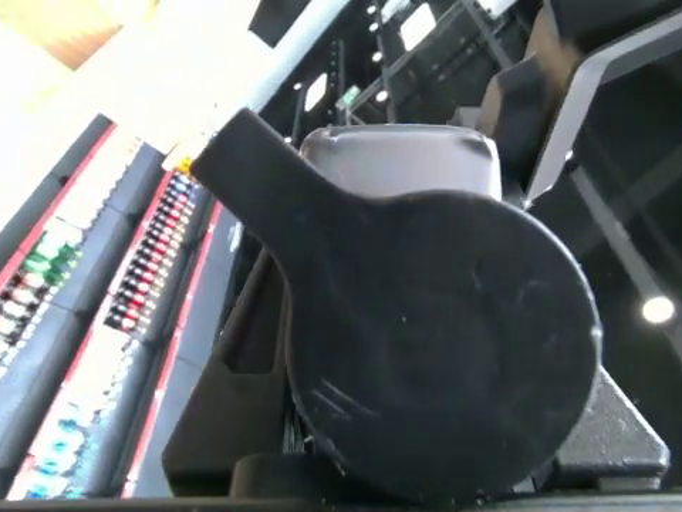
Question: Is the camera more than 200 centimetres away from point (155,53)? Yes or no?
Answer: no

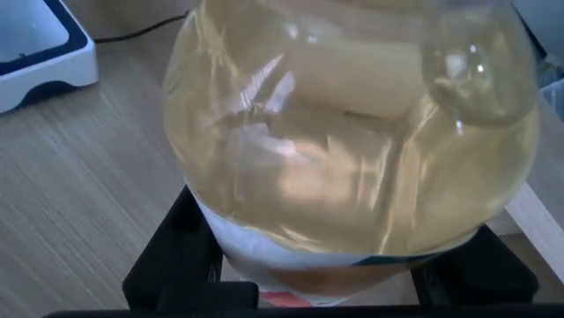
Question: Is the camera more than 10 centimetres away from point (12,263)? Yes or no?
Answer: yes

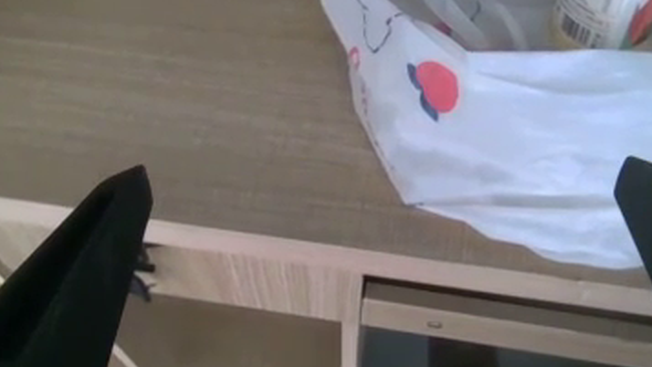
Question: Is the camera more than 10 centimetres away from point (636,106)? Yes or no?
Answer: yes

